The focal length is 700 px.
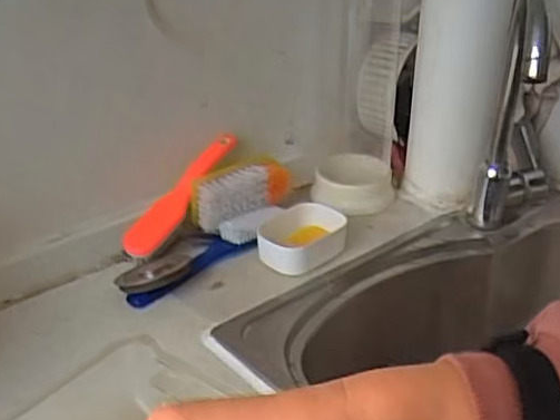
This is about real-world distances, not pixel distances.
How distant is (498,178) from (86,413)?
52.9 cm

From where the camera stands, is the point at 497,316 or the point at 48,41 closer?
the point at 48,41

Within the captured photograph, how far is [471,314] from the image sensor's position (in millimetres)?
881

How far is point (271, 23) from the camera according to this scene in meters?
0.841

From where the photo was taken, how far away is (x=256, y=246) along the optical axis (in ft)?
2.648

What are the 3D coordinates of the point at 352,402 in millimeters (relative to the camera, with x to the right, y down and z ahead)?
(31, 82, 296)

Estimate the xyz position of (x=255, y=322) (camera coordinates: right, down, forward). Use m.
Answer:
(-0.024, 0.113, 0.701)

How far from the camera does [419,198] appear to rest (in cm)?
90.9

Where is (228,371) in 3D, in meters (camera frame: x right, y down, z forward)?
(-0.047, 0.148, 0.641)

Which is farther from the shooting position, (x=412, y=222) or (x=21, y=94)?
(x=412, y=222)

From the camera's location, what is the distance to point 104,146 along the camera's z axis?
74.7 centimetres

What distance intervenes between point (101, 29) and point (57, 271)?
0.857 ft

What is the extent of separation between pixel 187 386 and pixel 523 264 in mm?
511

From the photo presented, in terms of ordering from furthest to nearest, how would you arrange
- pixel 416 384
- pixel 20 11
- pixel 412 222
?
pixel 412 222
pixel 20 11
pixel 416 384

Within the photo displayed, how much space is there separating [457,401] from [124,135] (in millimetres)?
539

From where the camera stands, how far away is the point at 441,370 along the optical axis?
319 millimetres

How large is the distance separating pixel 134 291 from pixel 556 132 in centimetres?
58.3

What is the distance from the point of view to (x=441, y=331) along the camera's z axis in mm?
863

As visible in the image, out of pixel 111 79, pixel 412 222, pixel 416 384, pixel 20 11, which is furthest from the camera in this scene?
pixel 412 222

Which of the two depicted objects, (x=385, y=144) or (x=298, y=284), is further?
(x=385, y=144)

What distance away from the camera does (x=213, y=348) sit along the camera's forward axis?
673 mm

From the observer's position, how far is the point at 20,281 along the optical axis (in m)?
0.747

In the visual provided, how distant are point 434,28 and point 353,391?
60.5 cm
